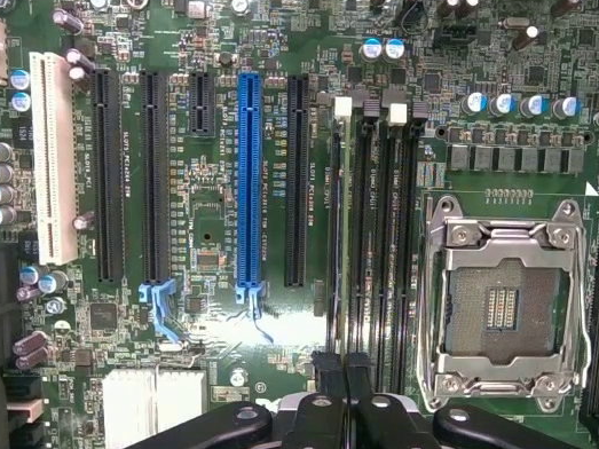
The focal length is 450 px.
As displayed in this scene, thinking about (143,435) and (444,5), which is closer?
(444,5)

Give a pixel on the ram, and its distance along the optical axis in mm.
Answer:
(346, 231), 202 mm

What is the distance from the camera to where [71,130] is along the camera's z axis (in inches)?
7.79

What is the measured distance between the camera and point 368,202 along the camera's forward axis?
20.0 centimetres

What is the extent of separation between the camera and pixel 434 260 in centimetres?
20.2

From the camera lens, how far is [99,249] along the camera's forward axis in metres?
0.200

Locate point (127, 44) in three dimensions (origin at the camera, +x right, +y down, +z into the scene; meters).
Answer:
(-0.073, -0.077, 0.196)

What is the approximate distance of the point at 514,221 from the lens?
19.8cm

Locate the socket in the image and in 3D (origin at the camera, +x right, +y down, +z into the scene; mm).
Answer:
(507, 301), at (96, 36, 203)

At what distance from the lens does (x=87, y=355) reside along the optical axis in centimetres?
21.2

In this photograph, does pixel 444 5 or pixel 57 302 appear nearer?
pixel 444 5

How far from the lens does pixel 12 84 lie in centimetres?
19.7

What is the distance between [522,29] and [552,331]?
0.138 metres

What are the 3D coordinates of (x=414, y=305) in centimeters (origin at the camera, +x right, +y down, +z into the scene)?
(5.3, 3.7, 20.6)

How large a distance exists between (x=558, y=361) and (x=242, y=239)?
15.7 centimetres

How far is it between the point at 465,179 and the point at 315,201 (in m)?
0.068

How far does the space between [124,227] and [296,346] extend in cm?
9.5

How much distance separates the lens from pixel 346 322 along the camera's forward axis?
207 millimetres
